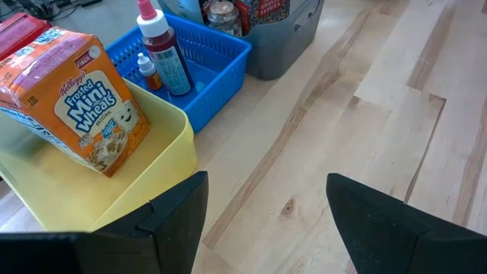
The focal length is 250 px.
lateral correction for the yellow tray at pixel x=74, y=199 (cm):
left by 18.3
the blue basket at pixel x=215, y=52 side relative to gripper (left/right):
left
end effector aim correction toward the red-capped bottle (cm):
left by 9.7, up by 6.4
fingertip approach distance the orange cereal box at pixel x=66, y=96 (cm):
8.6
wrist-cam TCP alignment to the orange cereal box (cm):
left by 14.5, up by 2.3
fingertips to the red-capped bottle along approach axis (cm):
16.9
